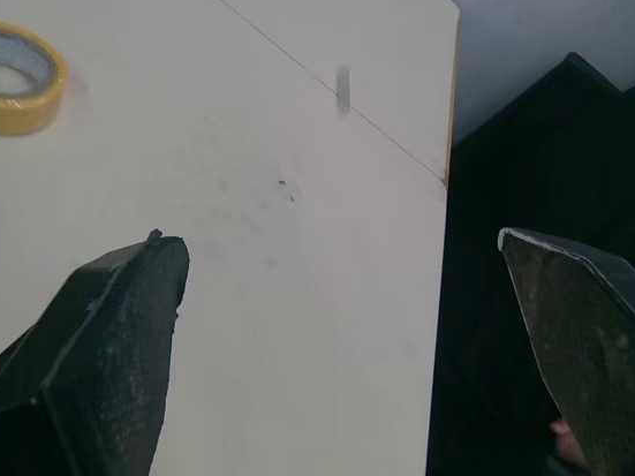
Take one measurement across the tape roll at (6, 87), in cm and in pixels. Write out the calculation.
Actual size ≈ 4.7 cm
Endpoints: (6, 24), (6, 134)
Size in the image = 134 - 24 = 110 px
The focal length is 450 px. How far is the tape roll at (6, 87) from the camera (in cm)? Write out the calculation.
Depth = focal length · actual size / size in the image = 450 · 4.7 / 110 = 19.2 cm
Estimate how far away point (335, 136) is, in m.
0.338
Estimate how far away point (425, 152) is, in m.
0.410
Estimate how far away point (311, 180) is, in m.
0.296
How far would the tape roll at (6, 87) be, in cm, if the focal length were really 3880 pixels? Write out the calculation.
Depth = focal length · actual size / size in the image = 3880 · 4.7 / 110 = 165.8 cm
